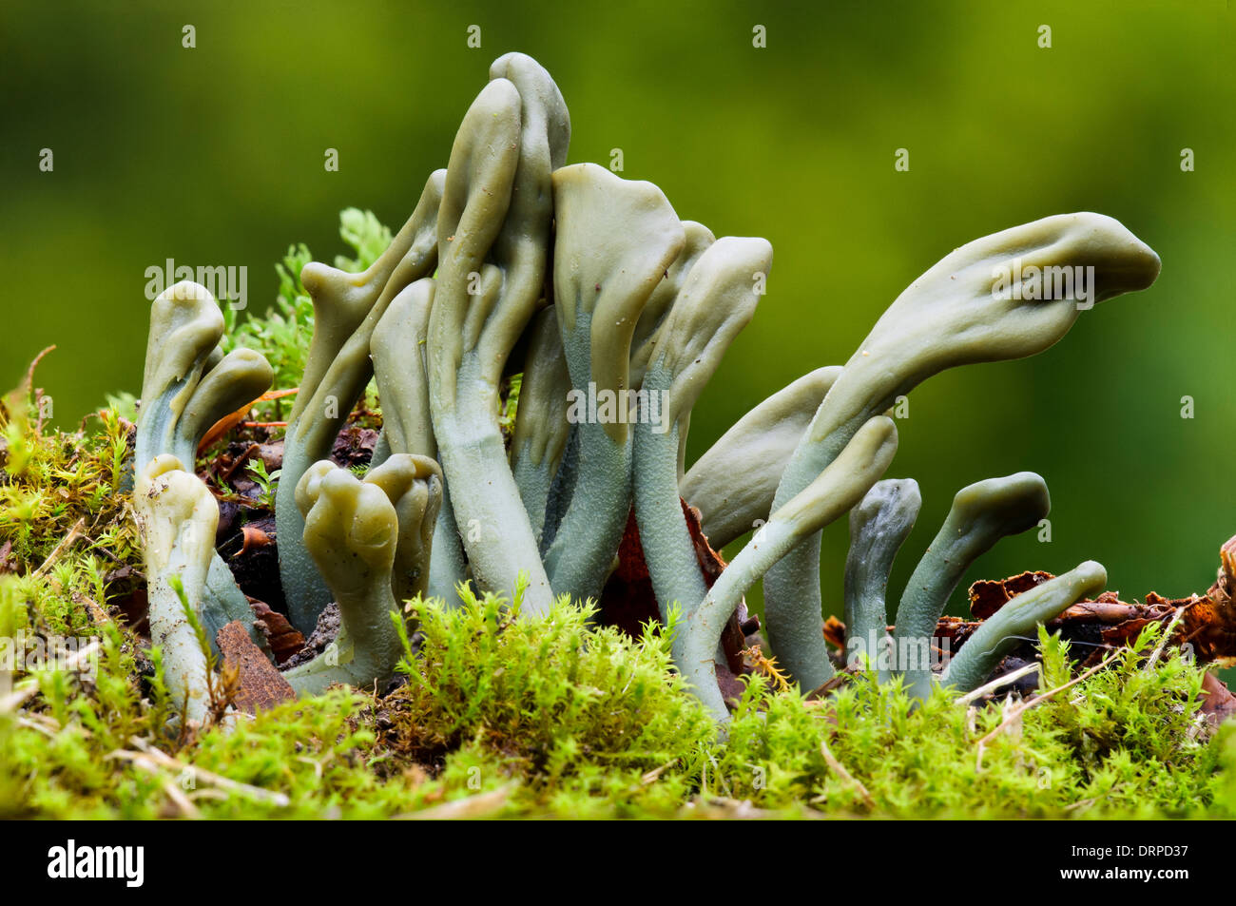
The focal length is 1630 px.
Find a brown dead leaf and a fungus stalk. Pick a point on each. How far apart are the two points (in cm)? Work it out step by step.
Brown dead leaf: at (251, 671), depth ≈ 11.5 cm
Fungus stalk: at (492, 307), depth ≈ 13.1 cm
Difference in the image plane ≈ 3.1 cm
Depth difference = 13.1 − 11.5 = 1.6 cm
Distance = √(difference in the image plane² + depth difference²) = √(3.1² + 1.6²) = 3.5 cm
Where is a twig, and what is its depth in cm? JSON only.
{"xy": [198, 773], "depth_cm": 9.5}
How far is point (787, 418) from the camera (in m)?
0.138
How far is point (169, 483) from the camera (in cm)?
12.0
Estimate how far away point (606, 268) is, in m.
0.123
